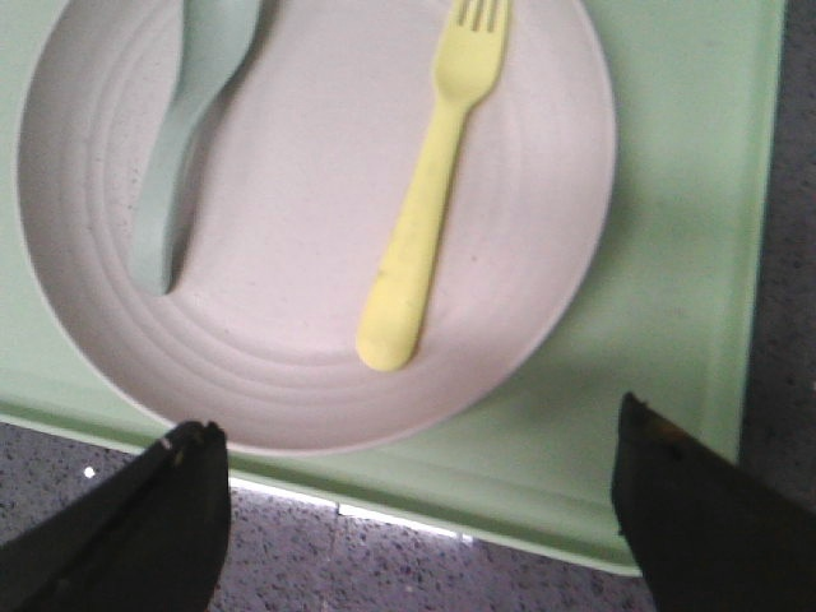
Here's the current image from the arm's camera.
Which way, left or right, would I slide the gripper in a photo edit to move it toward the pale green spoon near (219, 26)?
Left.
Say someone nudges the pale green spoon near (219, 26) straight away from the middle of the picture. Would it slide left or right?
Left.
